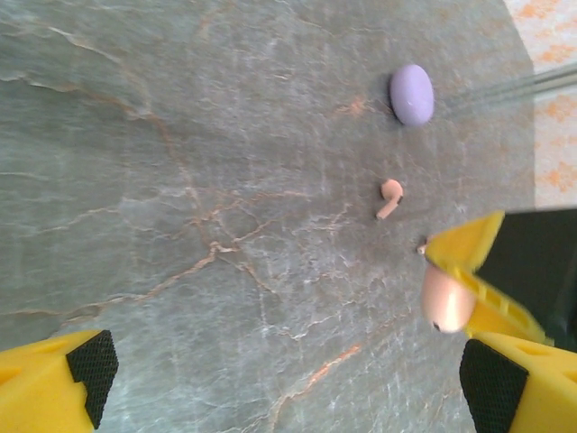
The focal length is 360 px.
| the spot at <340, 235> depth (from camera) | 234 mm |
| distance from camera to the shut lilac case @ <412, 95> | 274 mm |
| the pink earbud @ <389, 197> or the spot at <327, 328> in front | The spot at <327, 328> |
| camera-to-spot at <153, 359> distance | 144 mm |
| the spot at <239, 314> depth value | 175 mm |
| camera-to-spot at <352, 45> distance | 254 mm |
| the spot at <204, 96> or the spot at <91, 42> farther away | The spot at <204, 96> |
